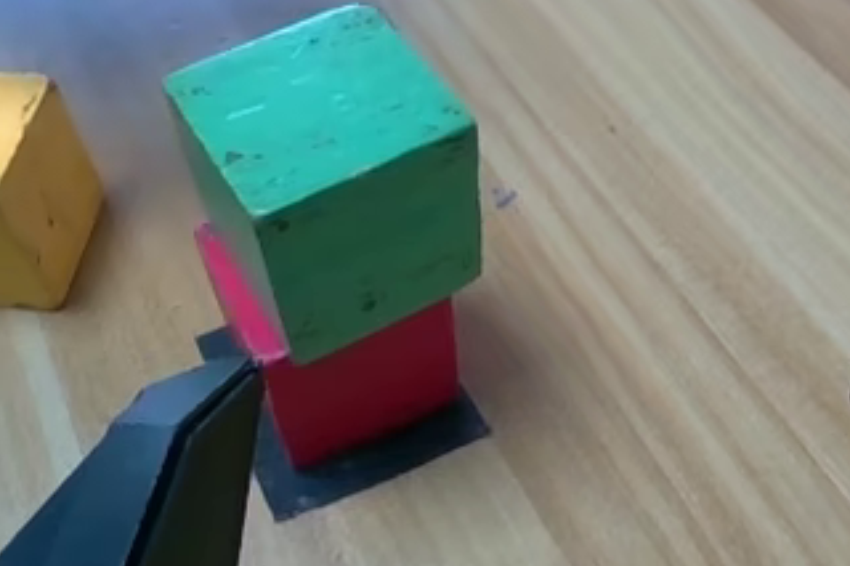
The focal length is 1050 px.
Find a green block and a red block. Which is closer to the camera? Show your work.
Green block: at (330, 147), depth ~ 16.7 cm
Red block: at (389, 381), depth ~ 21.4 cm
Compare the depths: 16.7 < 21.4
Closer: green block
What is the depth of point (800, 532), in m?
0.211
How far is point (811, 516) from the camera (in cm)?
21.3
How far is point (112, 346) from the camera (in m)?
0.245
